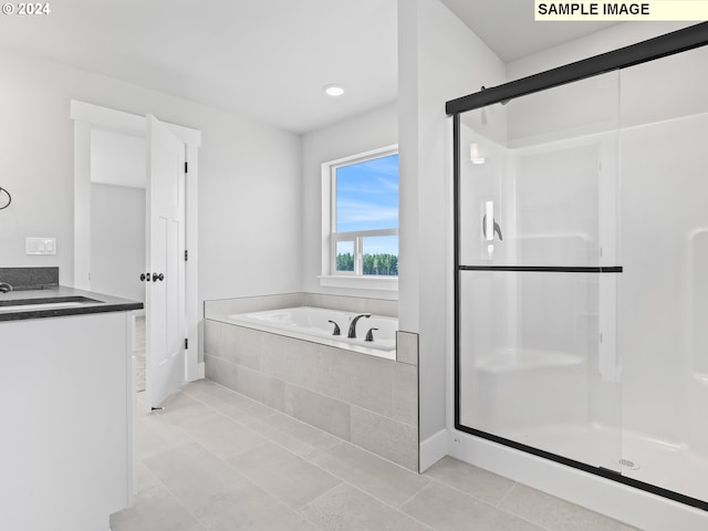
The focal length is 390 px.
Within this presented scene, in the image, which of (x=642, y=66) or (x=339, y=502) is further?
(x=642, y=66)

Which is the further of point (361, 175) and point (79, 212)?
point (361, 175)

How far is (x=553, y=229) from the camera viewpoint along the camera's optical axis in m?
1.91

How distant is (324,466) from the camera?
78.9 inches

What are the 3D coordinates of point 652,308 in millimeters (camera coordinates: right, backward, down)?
(1684, -2197, 241)

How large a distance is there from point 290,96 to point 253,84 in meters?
0.34

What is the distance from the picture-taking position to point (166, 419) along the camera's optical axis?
8.52 ft

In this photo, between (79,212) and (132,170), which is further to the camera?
(132,170)

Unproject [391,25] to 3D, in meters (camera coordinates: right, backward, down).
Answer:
(0.22, -2.29, -1.41)

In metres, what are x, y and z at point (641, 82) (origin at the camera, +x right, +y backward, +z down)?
(1.63, -2.21, -1.04)

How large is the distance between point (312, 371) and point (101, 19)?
2.41m

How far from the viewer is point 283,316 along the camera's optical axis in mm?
3822

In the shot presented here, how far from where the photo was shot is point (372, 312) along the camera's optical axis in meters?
3.57

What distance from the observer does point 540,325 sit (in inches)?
78.8

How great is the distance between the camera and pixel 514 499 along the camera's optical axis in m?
1.72

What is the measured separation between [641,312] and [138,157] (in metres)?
5.70

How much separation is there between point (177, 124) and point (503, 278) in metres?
2.91

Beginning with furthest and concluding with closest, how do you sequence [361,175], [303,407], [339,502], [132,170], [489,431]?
1. [132,170]
2. [361,175]
3. [303,407]
4. [489,431]
5. [339,502]

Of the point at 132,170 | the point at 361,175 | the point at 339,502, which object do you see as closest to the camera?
the point at 339,502

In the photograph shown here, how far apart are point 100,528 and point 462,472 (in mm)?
1564

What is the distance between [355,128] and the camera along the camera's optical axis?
3.72 m

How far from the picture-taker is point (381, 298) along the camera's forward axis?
3.52m

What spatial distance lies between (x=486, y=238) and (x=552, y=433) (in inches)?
39.7
